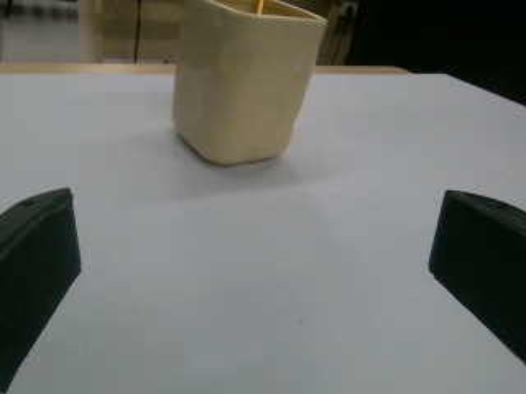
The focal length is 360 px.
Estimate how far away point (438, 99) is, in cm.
53.0
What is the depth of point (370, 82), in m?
0.548
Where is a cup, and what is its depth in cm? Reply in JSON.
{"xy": [247, 51], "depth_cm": 22.2}
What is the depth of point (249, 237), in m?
0.222
